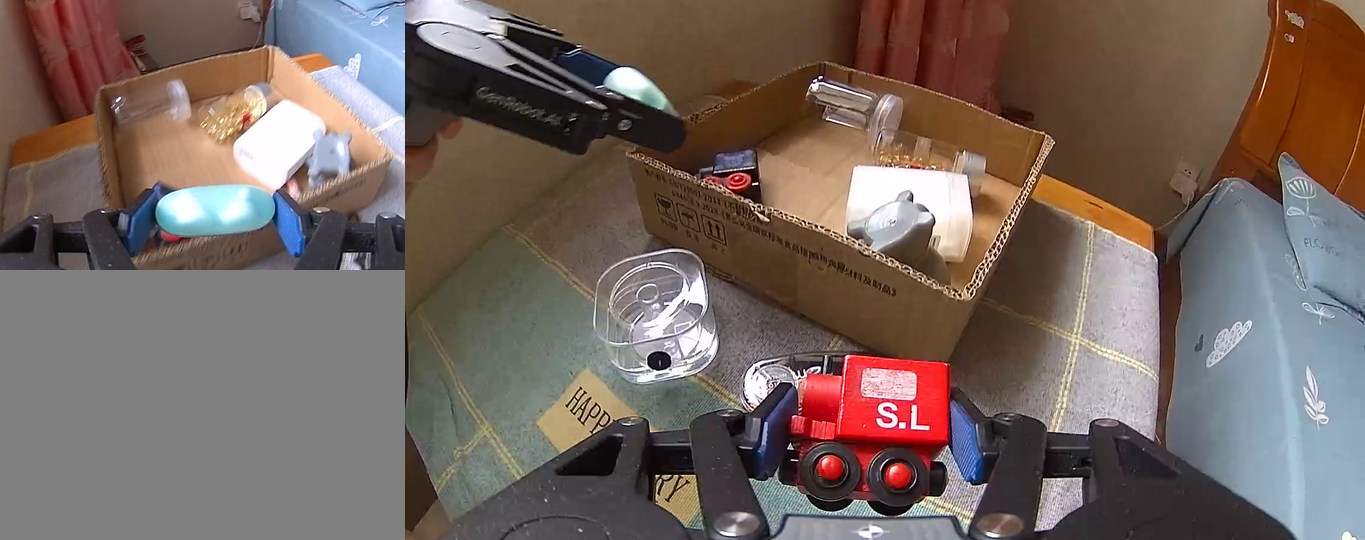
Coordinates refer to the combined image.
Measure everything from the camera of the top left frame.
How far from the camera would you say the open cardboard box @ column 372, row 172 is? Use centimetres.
24.7 cm

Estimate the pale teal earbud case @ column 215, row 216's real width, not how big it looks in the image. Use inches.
0.9 in

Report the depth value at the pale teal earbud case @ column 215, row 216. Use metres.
0.128 m

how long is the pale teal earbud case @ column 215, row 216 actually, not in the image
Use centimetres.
5.3 cm

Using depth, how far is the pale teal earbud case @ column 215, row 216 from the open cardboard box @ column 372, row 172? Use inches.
7.2 in

